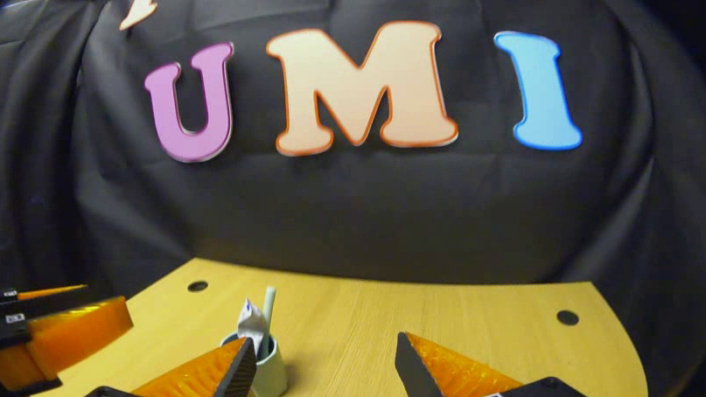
Out of the mug at column 272, row 374 and pixel column 436, row 105, which is closer in?
The mug at column 272, row 374
I want the one farther from the camera, pixel column 413, row 61 or pixel column 451, row 385.
Pixel column 413, row 61
Can you estimate how far the mug at column 272, row 374 is from pixel column 413, row 61 in cm?
63.5 centimetres
What's the distance to pixel column 355, row 220 from the camera position in cm?
59.6 centimetres
Please tell me the depth of pixel column 206, row 314 as seen from the camera. Measure in cm.
53.6 centimetres
what is distance of pixel column 172, row 33 to the camera
Measure in cm.
43.5 centimetres
How far do you reckon pixel column 436, row 105 is from pixel column 355, row 220 in cm?
31.7 centimetres
Looking at this photo, what's the depth of pixel column 288, row 87 in cm?
51.9 centimetres
